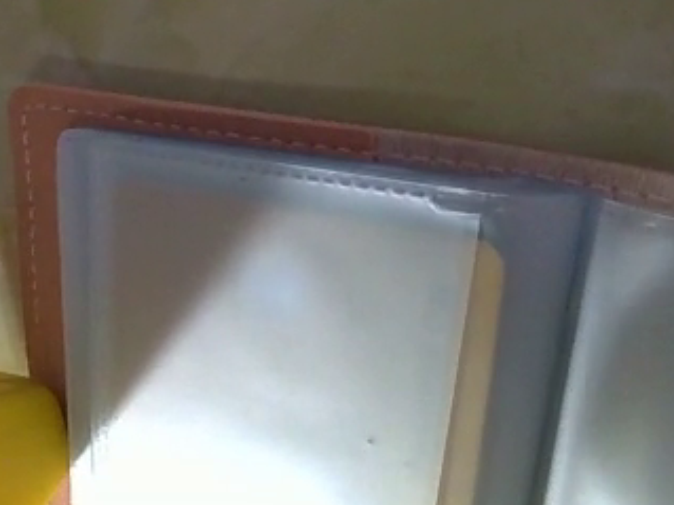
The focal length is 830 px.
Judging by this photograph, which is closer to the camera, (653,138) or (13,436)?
(653,138)

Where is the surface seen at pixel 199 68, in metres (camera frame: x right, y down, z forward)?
(-0.019, -0.025, 0.112)

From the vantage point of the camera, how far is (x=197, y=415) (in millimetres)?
111

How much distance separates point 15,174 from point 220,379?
0.053m

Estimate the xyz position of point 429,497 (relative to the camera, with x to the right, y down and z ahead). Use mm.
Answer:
(11, 29, 97)

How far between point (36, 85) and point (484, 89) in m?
0.070

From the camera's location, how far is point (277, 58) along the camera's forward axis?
10.6 cm

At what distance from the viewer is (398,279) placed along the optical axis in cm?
9.2

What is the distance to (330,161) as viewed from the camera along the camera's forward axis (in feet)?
0.321

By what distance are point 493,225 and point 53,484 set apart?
0.082 m

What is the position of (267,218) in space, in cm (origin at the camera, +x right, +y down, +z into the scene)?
(-0.8, -0.4, 9.9)

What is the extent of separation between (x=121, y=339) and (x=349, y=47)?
5.1cm

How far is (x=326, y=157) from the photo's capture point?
0.101 m

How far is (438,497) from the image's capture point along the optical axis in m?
0.096

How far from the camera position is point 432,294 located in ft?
0.297

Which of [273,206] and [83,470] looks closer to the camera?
[273,206]

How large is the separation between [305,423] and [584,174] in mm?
44

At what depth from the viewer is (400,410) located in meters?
0.095

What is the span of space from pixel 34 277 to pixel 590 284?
88 mm

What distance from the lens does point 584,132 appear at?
3.63 inches

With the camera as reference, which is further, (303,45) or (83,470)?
(83,470)
